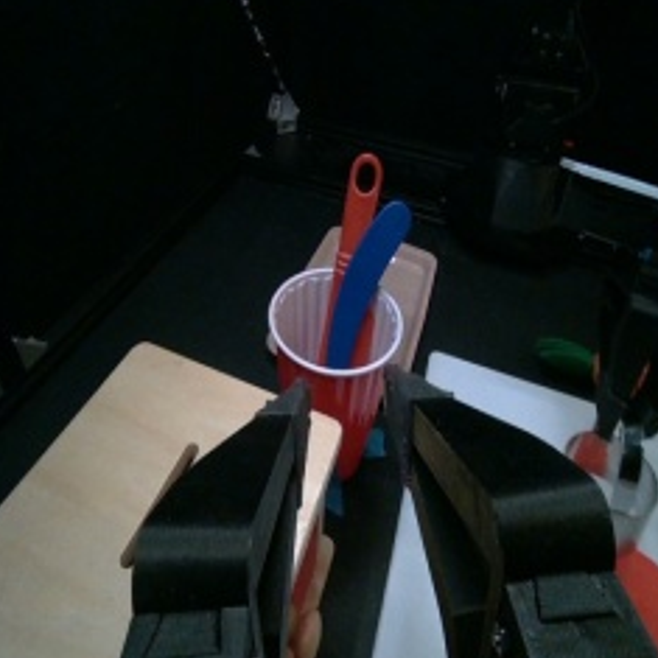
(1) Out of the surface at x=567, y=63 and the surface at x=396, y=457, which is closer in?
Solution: the surface at x=396, y=457
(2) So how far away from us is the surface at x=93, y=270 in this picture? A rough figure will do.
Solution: 48 centimeters
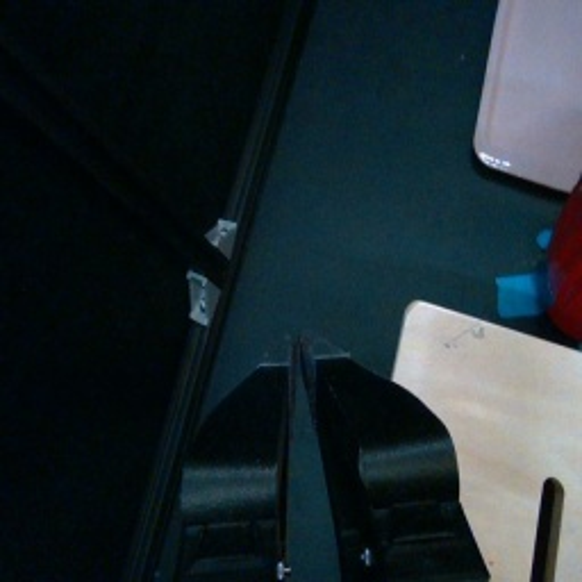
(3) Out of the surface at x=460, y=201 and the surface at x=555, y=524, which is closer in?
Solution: the surface at x=555, y=524
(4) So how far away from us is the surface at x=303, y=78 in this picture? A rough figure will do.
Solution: 37 centimeters
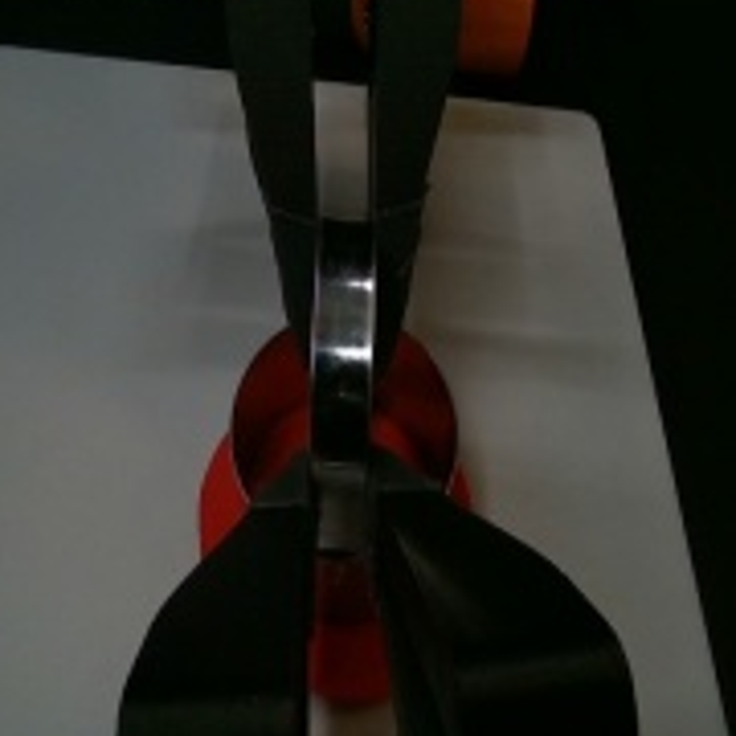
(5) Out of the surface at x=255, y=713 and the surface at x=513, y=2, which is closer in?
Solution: the surface at x=255, y=713
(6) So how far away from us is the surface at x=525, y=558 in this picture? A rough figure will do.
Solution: 10 centimeters
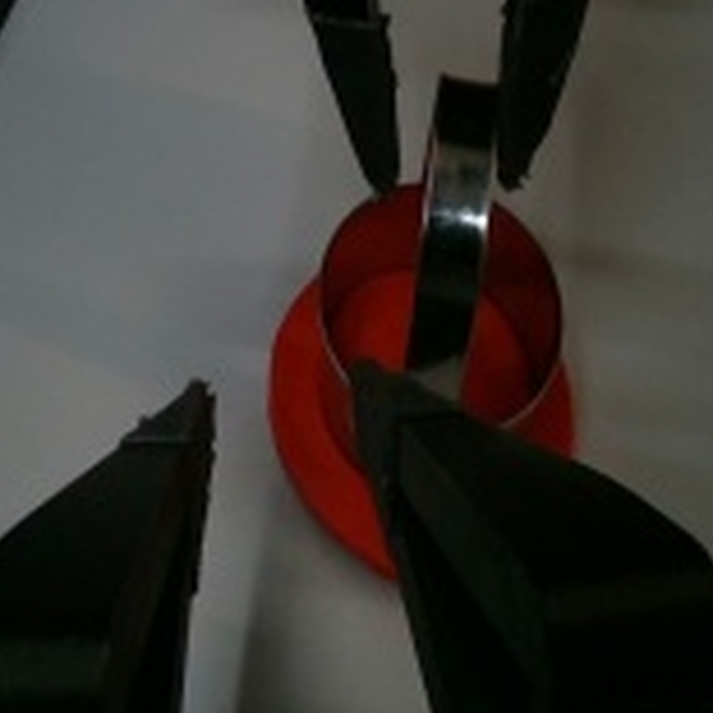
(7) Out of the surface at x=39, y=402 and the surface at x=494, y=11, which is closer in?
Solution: the surface at x=39, y=402
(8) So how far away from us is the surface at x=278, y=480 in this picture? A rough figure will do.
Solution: 19 centimeters
